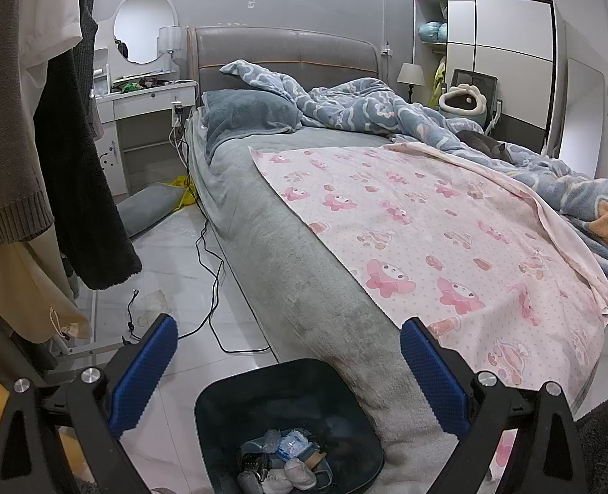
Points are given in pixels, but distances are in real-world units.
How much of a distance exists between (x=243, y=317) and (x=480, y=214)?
0.70 meters

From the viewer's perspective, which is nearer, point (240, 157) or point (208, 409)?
point (208, 409)

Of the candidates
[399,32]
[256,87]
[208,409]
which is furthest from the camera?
[399,32]

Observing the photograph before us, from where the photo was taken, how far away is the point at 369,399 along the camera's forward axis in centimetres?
29.4

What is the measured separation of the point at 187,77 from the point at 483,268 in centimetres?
177.3

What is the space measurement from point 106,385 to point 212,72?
1.76 meters

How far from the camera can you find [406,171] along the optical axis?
0.67 meters

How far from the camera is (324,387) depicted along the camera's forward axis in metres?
0.40

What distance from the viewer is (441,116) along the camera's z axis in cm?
99.3

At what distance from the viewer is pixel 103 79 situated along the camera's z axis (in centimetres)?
113.6

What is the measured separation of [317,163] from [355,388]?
0.53 meters

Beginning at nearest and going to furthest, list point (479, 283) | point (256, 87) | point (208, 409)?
point (479, 283) → point (208, 409) → point (256, 87)

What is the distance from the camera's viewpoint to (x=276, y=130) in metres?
1.00

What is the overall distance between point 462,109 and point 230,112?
5.469ft

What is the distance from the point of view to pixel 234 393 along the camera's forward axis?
0.38 meters

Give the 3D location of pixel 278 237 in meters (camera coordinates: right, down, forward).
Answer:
(-0.046, -0.017, 0.502)

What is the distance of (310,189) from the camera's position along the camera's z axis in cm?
54.7

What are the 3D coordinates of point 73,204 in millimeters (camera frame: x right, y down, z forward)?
(-431, -77, 388)

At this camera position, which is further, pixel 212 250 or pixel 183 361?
pixel 212 250

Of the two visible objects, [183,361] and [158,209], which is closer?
[183,361]

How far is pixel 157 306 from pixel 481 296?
89.2 centimetres

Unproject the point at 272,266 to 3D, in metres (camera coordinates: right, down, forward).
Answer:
(-0.059, 0.036, 0.516)

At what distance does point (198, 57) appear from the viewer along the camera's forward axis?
131.5cm
